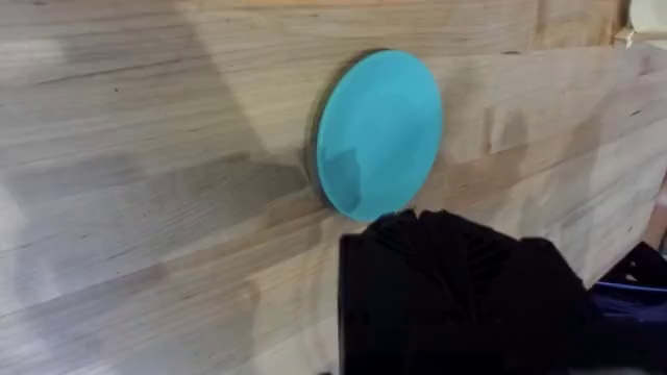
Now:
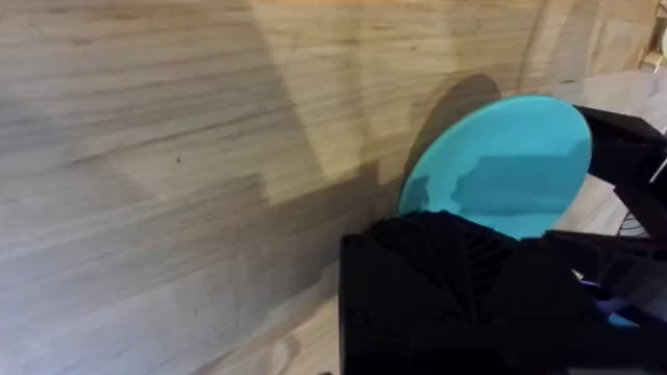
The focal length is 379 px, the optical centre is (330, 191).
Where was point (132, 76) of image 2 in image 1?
[76, 27]
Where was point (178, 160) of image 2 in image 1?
[116, 90]
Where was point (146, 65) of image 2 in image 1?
[84, 20]
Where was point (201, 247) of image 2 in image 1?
[142, 160]
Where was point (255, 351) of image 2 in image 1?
[204, 262]
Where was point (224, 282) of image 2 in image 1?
[166, 194]
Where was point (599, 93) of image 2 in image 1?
[560, 66]
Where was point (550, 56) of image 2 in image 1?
[479, 28]
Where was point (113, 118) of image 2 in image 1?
[64, 55]
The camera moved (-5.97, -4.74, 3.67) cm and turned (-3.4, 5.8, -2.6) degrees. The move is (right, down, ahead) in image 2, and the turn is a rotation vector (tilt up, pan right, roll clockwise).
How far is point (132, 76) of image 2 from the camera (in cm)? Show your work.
In image 1: (76, 27)
Lens distortion: small
With the camera's turn undone = (76, 27) rotated by (3.4, -5.8, 2.6) degrees = (16, -29)
Parallax in x = 16 − 132 = -116 px
Pixels from centre = 16 − 330 = -314 px
Depth = (focal length × move right − pixels from centre × move ahead) ÷ parallax = (379 × (-5.97) − (-314) × 3.67) ÷ (-116) = (-2262.63 − (-1152.38)) ÷ (-116) = -1110.25 ÷ (-116) = 9.6 cm
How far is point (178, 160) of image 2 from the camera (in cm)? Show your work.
In image 1: (116, 90)
Lens distortion: small
With the camera's turn undone = (116, 90) rotated by (3.4, -5.8, 2.6) degrees = (63, 46)
Parallax in x = 63 − 178 = -115 px
Pixels from centre = 63 − 330 = -267 px
Depth = (focal length × move right − pixels from centre × move ahead) ÷ parallax = (379 × (-5.97) − (-267) × 3.67) ÷ (-115) = (-2262.63 − (-979.89)) ÷ (-115) = -1282.74 ÷ (-115) = 11.2 cm
